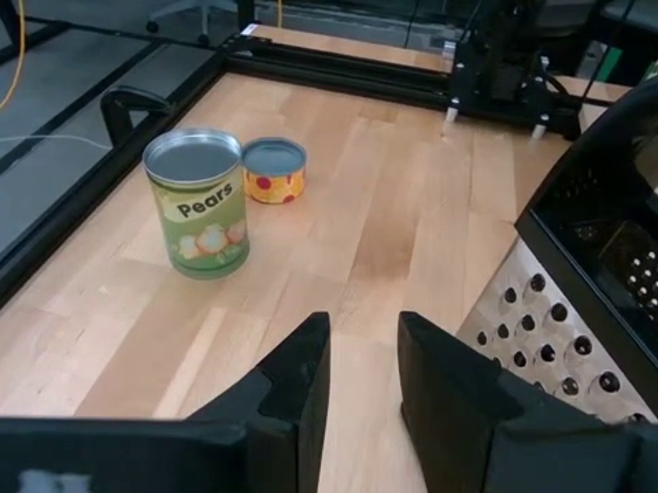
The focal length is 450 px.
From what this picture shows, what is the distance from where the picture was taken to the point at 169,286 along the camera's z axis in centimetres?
34.3

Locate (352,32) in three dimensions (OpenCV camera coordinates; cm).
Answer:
(15.2, -137.7, 285.3)

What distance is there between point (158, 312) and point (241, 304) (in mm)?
61

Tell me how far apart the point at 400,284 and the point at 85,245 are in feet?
0.86

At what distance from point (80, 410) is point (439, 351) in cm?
27.1

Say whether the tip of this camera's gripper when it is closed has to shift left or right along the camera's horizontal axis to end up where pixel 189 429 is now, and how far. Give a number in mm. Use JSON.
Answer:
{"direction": "left", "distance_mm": 19}

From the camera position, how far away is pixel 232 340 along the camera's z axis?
315mm

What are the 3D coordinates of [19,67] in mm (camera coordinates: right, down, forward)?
(-1529, -884, 2149)

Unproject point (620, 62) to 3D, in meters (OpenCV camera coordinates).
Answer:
(0.483, -0.306, 0.742)

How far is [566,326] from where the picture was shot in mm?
147

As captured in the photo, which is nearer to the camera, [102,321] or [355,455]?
[355,455]

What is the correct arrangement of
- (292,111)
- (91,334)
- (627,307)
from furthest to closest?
(292,111) > (91,334) > (627,307)

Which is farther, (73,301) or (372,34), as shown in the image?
(372,34)

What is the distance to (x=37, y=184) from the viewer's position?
1624mm

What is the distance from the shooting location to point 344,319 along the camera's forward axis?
33.6cm

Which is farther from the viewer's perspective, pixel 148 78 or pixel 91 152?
pixel 148 78

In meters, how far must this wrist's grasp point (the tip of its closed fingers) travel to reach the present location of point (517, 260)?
0.09

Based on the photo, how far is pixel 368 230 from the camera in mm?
406

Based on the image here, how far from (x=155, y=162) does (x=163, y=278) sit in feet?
0.32

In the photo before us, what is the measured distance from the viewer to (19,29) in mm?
2271

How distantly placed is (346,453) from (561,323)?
16.9 cm

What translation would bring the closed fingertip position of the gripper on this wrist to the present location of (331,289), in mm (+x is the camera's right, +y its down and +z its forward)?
(-7, 14, 245)

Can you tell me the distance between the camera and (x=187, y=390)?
11.25 inches

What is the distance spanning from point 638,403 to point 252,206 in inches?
13.51

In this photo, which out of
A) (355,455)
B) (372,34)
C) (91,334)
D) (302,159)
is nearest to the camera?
(355,455)

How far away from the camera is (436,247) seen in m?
0.40

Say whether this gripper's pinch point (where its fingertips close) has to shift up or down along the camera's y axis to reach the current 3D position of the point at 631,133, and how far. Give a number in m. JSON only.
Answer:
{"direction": "up", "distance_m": 0.053}
